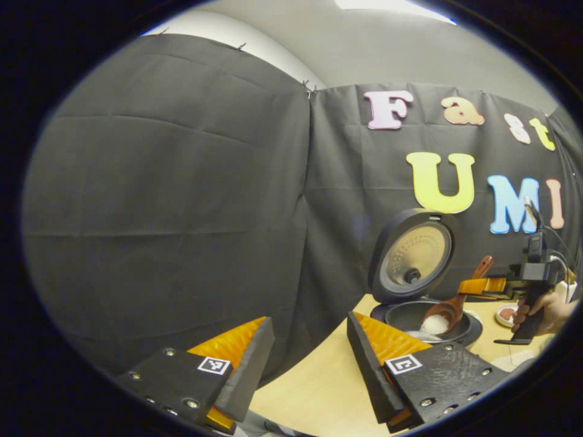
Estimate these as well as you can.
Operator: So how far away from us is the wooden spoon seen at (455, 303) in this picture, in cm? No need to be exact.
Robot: 22 cm
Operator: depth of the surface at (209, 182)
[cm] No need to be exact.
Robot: 64 cm
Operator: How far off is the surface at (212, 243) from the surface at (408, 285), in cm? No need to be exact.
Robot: 63 cm
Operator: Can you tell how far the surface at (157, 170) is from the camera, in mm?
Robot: 493 mm
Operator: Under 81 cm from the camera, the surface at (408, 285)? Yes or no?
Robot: Yes
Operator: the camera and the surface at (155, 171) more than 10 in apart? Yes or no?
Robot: Yes
